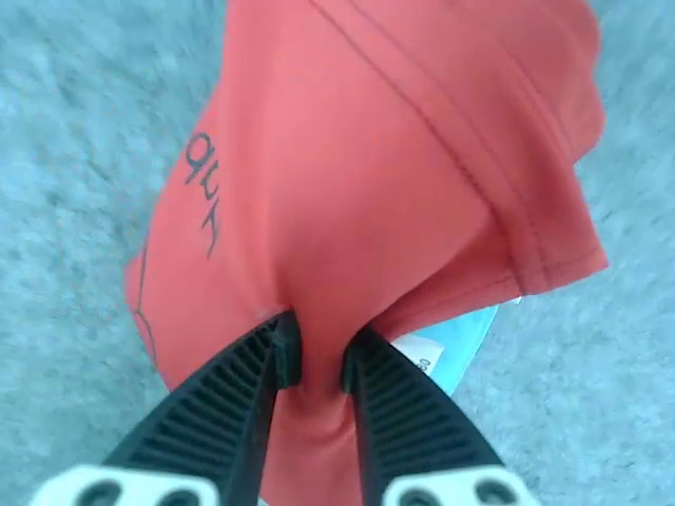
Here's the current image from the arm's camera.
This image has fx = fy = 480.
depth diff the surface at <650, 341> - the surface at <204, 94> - 0.062m
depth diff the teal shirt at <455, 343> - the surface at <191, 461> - 0.143m
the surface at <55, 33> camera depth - 0.200m
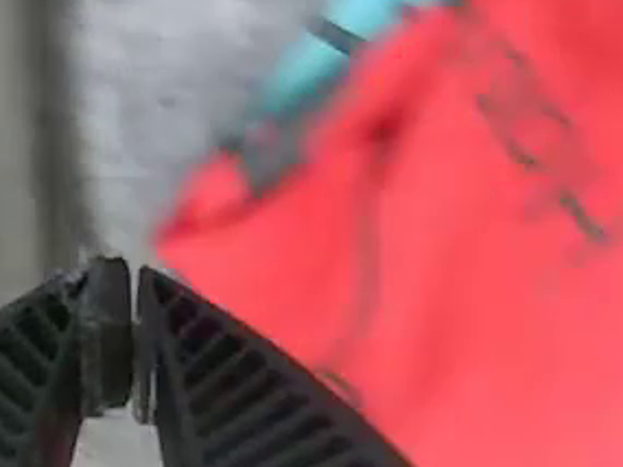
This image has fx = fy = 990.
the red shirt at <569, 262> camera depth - 0.195m
